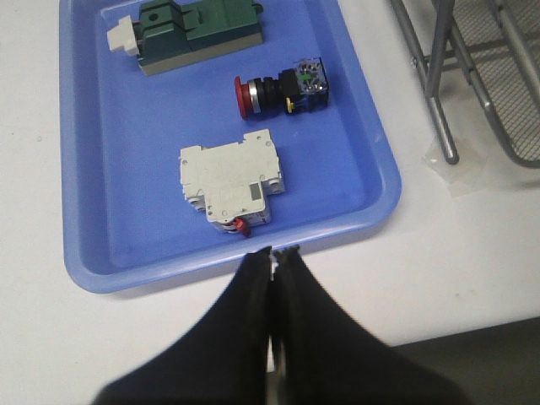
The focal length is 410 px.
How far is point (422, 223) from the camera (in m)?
0.319
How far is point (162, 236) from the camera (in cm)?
34.1
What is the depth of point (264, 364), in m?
0.087
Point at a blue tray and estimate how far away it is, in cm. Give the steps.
Location: (133, 234)
Edge pixels: (61, 146), (385, 139)
Size in pixels = √((385 − 61)² + (146 − 139)²) = 324 px
Real size ≈ 26.7 cm
Distance = focal length × real size / size in pixels = 410 × 26.7 / 324 = 33.8 cm
